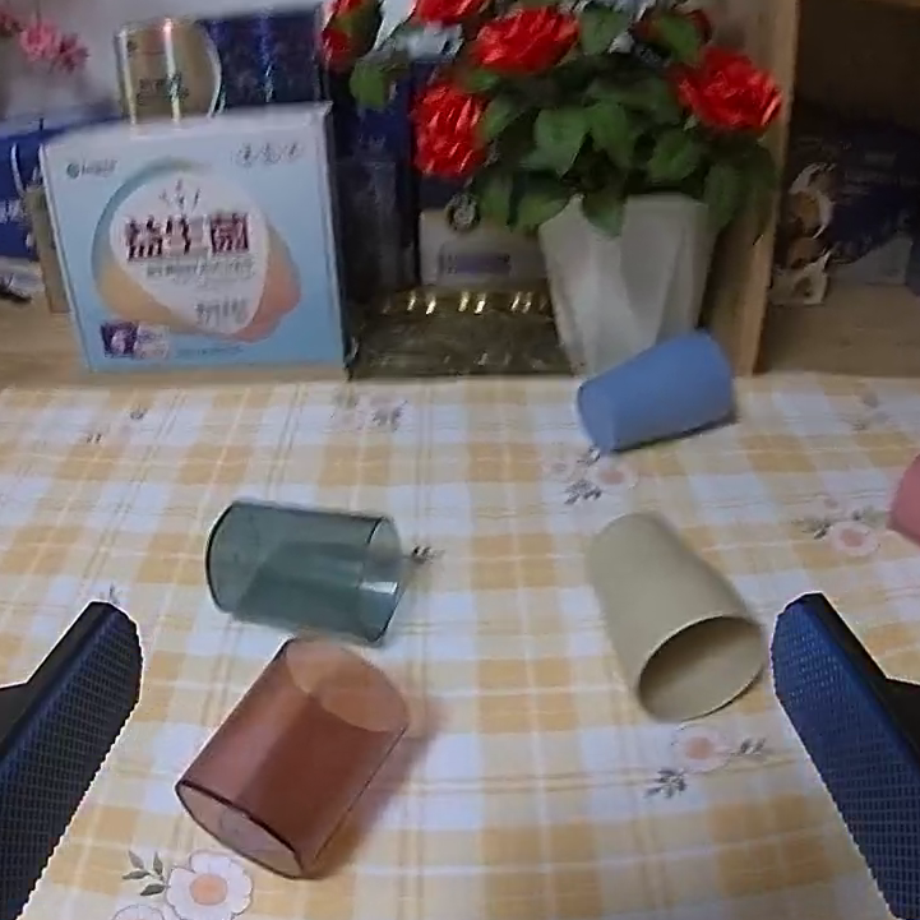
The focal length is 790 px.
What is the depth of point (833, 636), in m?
0.095
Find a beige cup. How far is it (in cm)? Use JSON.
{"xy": [675, 616], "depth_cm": 34.1}
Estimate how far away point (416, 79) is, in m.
0.777
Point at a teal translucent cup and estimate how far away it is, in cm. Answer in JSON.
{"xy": [305, 572], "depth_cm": 38.7}
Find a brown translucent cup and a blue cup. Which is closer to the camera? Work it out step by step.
Brown translucent cup: pixel (295, 757), depth ≈ 28.9 cm
Blue cup: pixel (656, 393), depth ≈ 55.4 cm
Compare the depths: 28.9 < 55.4
Answer: brown translucent cup
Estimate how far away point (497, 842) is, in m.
0.307
